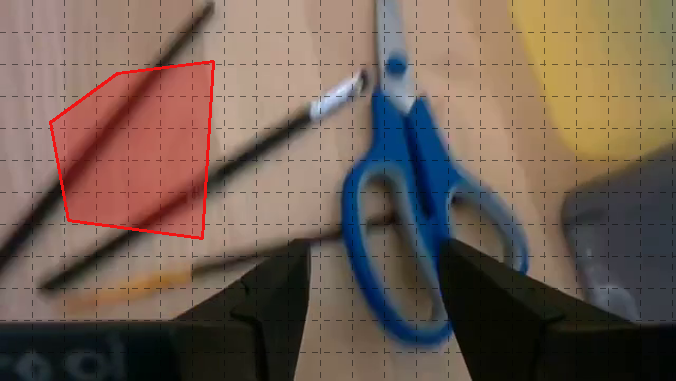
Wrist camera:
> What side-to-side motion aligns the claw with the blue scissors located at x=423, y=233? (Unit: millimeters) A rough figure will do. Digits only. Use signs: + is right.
22
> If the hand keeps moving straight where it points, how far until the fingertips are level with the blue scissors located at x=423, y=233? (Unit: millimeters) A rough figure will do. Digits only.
24
